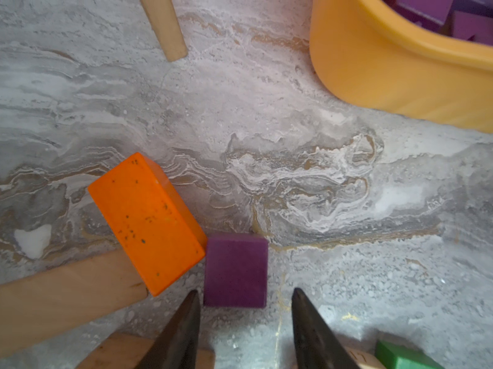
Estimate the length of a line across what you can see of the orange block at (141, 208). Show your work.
Real size ≈ 5.8 cm
Opposite edges: (114, 167), (184, 273)
Apparent size = √((184 - 114)² + (273 - 167)²) = 127 px
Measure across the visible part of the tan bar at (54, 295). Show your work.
Real size ≈ 3.0 cm
Opposite edges: (44, 271), (68, 330)
Apparent size = √((68 - 44)² + (330 - 271)²) = 64 px
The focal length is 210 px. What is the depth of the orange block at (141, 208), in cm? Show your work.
Distance = focal length · real size / apparent size = 210 · 5.8 / 127 = 9.6 cm
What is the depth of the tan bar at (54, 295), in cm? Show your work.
Distance = focal length · real size / apparent size = 210 · 3.0 / 64 = 9.8 cm
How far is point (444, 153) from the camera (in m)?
0.139
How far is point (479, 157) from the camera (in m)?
0.139
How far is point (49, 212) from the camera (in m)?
0.125
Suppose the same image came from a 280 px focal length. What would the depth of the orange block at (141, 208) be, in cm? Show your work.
Distance = focal length · real size / apparent size = 280 · 5.8 / 127 = 12.8 cm
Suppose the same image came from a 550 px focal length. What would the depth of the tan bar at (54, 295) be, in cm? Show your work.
Distance = focal length · real size / apparent size = 550 · 3.0 / 64 = 25.8 cm
